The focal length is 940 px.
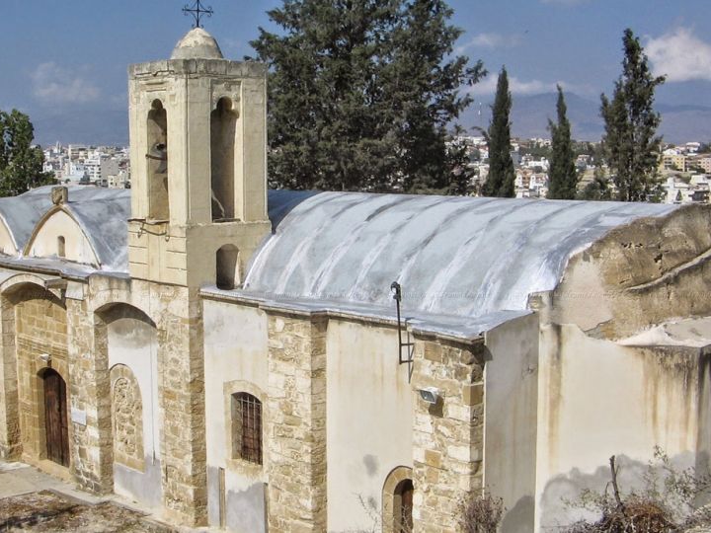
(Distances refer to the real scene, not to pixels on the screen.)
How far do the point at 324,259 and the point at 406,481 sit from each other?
10.9ft

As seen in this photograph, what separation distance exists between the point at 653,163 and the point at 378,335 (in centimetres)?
1511

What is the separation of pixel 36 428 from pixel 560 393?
34.2 feet

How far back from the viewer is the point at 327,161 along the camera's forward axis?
93.1 ft

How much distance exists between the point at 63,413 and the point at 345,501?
281 inches

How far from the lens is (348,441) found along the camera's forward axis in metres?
11.4

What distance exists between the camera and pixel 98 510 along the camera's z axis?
46.4 feet

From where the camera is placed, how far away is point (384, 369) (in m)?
10.8

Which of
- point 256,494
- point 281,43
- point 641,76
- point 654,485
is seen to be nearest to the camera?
point 654,485

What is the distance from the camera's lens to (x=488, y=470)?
31.8 feet

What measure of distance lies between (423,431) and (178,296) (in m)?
4.63

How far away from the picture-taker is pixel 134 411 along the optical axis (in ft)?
47.3

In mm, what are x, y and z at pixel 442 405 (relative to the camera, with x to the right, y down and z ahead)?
(899, 1429, 9703)

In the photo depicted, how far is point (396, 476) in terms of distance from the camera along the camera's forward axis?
10897 mm

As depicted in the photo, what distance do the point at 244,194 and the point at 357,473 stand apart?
4418 millimetres

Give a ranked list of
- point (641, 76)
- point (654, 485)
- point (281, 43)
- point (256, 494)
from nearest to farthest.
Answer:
point (654, 485)
point (256, 494)
point (641, 76)
point (281, 43)

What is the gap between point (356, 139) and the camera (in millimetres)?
29262

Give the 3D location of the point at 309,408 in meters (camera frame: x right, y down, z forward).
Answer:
(-0.56, 1.73, 11.43)

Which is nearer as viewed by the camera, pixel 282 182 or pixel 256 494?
pixel 256 494

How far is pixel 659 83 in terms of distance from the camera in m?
23.3

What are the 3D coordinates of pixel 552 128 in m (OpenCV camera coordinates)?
(6.39, -4.47, 30.72)

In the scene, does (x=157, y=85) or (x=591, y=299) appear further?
(x=157, y=85)

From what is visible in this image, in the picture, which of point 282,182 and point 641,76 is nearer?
point 641,76
